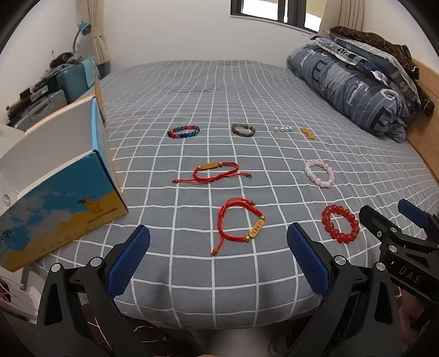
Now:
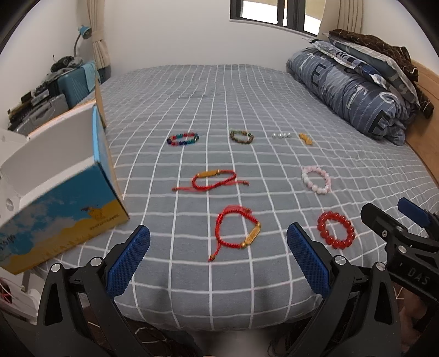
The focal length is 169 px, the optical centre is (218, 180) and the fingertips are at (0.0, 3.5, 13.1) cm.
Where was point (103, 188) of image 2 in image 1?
[101, 179]
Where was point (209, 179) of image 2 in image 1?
[211, 171]
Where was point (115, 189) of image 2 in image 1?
[113, 181]
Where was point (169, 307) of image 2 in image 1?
[169, 304]
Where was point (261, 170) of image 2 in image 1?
[263, 162]
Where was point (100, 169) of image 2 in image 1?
[98, 158]
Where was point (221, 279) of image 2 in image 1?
[224, 274]
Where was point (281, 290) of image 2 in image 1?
[286, 285]
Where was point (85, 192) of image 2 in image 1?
[82, 182]
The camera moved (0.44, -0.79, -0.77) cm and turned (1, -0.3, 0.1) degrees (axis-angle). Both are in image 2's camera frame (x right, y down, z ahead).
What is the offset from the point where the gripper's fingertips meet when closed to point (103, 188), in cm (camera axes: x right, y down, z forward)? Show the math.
Match in image 1: (101, 179)
Lens distortion: too large to triangulate
Estimated depth ≈ 16.6 cm
Right of the camera ≈ -13.6 cm
Down from the camera ≈ 0.9 cm
Offset = (right, down, depth) - fingertips = (-13.6, 0.9, 16.6) - (0.0, 3.5, 13.1) = (-13.6, -2.6, 3.5) cm
Would closing now pinch that exact spot? no
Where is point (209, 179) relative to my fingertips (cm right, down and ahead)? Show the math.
Match in image 1: (211, 171)
Lens distortion: small
Without the rotation = (211, 171) rotated by (-1, 0.3, -0.1) degrees = (212, 174)
Disparity in y = 174 - 179 = -5 px, too small to triangulate
Estimated depth ≈ 28.7 cm
Right of the camera = (x - centre x) * depth / focal length = (209 - 218) * 28.7 / 169 = -1.5 cm
Down from the camera = (y - centre y) * depth / focal length = (179 - 180) * 28.7 / 169 = -0.2 cm
Offset = (right, down, depth) - fingertips = (-1.5, -0.2, 28.7) - (0.0, 3.5, 13.1) = (-1.5, -3.7, 15.6) cm
Would closing now pinch that exact spot? no
